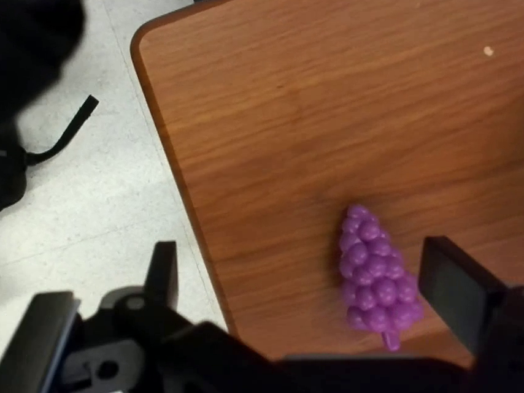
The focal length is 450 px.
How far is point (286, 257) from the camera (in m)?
0.283
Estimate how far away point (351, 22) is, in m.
0.246
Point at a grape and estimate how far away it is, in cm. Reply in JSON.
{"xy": [377, 271], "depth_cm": 25.2}
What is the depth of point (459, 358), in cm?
29.9
